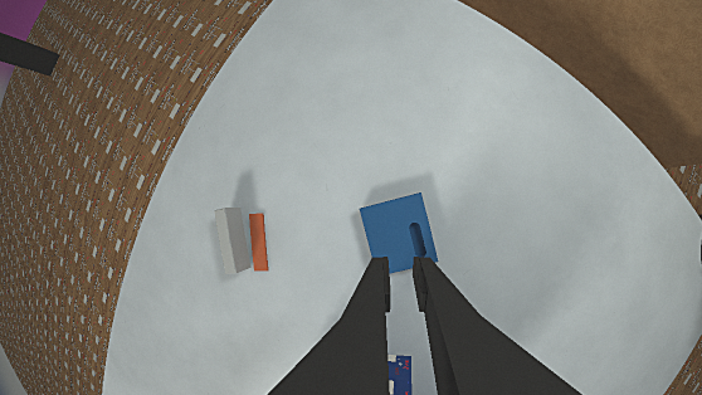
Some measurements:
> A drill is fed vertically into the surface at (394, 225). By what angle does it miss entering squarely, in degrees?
approximately 0 degrees
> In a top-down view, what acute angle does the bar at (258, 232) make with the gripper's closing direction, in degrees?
approximately 87 degrees
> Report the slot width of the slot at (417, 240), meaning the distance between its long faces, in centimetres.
approximately 1.0 cm
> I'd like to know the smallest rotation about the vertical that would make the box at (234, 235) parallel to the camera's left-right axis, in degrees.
approximately 80 degrees
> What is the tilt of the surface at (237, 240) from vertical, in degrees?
approximately 1 degree
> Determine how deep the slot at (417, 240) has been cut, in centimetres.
approximately 0.9 cm
